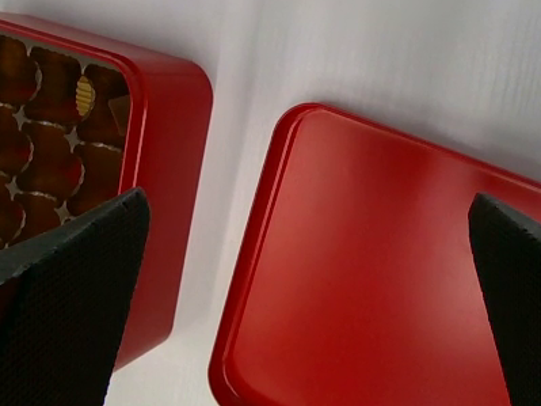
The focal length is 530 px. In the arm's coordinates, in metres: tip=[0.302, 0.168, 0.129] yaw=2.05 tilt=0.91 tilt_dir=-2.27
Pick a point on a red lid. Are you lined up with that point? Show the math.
Red lid: at (355, 356)
Spot straight below the gripper: (416, 166)
Gap right in the image: about -0.032 m
Gap up in the image: about -0.100 m
Image right, in the arm's axes = (cos(yaw), sin(yaw)) = (cos(2.05), sin(2.05)) = (-0.461, 0.887)
Image up, in the arm's axes = (-sin(yaw), cos(yaw)) = (-0.887, -0.461)
Move = gap right * image right + gap up * image up = -0.032 * (-0.461, 0.887) + (-0.100) * (-0.887, -0.461) = (0.103, 0.018) m
Goal = tip + move = (0.302, 0.168) + (0.103, 0.018) = (0.405, 0.186) m
Distance to move = sqrt(0.103^2 + 0.018^2) = 0.105 m
Lined up (within 0.02 m)? 0.105 >= 0.02, so no
